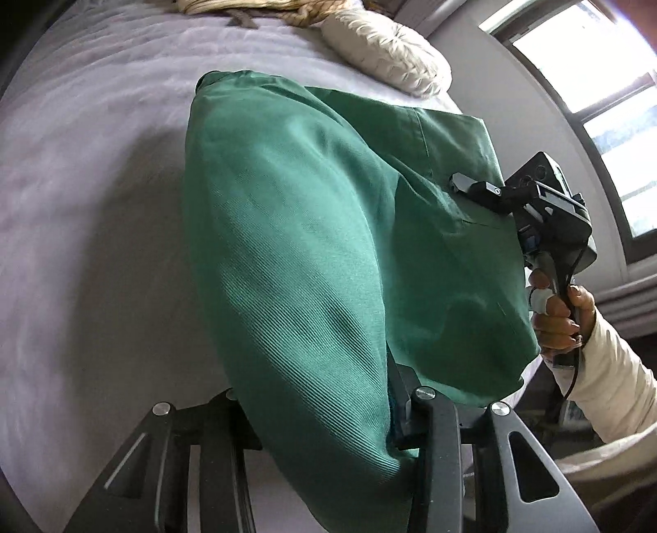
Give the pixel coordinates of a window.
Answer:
(608, 103)

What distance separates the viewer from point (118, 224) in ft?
0.498

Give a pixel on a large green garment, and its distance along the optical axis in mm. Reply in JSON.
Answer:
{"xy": [308, 246], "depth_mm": 79}

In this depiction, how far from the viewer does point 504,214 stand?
0.582 ft

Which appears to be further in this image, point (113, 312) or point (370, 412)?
point (113, 312)

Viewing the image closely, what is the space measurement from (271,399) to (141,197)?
8.07 inches

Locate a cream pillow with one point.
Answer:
(386, 53)

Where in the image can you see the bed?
(82, 205)

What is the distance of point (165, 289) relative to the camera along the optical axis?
0.154 meters

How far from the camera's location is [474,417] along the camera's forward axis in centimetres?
6.7

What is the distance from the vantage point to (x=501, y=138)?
923mm

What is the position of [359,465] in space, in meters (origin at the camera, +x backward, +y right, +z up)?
(-0.058, 0.009, -0.053)

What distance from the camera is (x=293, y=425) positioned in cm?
6.1

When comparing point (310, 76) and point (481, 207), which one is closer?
point (481, 207)

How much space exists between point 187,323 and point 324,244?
12.8 cm

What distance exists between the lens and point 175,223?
17.1 centimetres

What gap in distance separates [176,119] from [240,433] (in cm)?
30.6

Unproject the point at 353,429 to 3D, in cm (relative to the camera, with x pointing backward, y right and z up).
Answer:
(-6.2, 0.7, -4.2)

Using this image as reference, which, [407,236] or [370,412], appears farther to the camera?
[407,236]

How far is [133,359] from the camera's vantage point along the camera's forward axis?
131mm

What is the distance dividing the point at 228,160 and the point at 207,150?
0.049ft
